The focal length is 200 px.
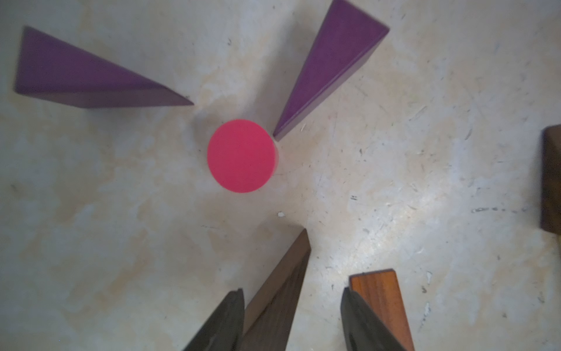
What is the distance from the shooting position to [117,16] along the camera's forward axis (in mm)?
102

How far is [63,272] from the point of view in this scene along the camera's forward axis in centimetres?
12.1

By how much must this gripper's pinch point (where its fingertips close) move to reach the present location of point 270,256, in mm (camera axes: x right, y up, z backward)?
(-10, 10, -26)

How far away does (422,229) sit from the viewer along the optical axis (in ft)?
0.397

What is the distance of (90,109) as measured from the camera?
0.108 m

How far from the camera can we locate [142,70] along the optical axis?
0.347 feet

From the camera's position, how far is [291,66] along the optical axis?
0.350 feet

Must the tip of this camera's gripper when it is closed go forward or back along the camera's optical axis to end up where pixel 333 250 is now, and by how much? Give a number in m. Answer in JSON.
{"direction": "forward", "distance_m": 0.026}

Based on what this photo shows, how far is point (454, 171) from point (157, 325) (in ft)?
0.677

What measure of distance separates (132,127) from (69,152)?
0.039 metres

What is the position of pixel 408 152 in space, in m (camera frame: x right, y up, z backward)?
(0.071, 0.018, -0.114)

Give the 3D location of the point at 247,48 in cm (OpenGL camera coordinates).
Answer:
(-2.1, 6.9, -10.5)

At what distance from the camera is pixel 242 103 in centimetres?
10.9

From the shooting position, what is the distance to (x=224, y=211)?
11.7cm

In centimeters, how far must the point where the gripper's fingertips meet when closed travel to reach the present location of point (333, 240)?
4.3

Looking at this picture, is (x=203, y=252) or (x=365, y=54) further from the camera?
(x=203, y=252)

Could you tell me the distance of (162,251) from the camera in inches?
4.74

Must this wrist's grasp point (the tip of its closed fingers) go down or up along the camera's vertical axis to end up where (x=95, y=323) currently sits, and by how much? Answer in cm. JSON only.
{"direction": "down", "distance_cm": 3.3}

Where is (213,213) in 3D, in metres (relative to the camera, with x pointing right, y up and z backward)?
(-0.044, -0.016, -0.117)

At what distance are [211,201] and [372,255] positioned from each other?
0.103 metres

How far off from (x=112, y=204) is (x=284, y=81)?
0.121 m

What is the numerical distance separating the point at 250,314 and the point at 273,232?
0.142ft

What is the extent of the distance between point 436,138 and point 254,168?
4.18 inches
